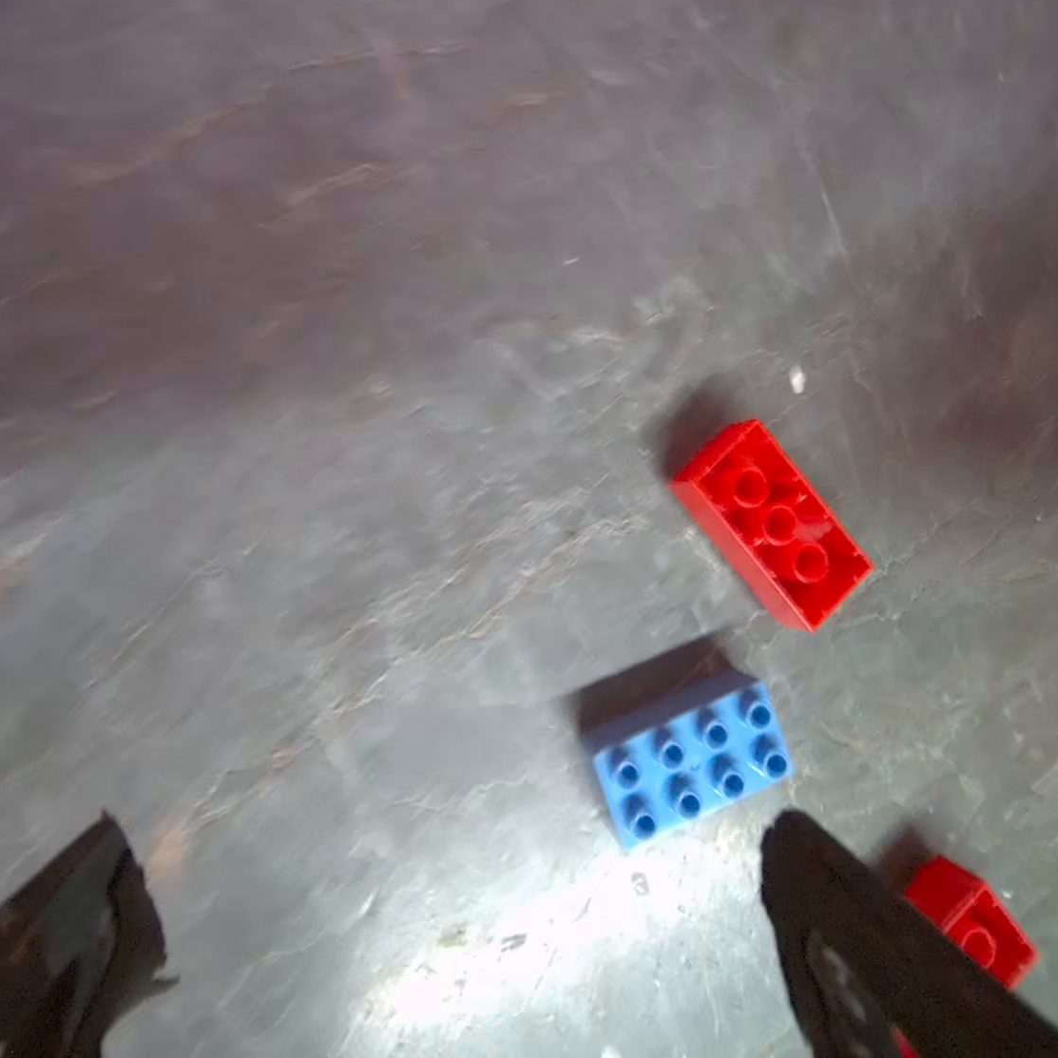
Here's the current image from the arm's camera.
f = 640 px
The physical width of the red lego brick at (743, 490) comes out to 1.4 inches.
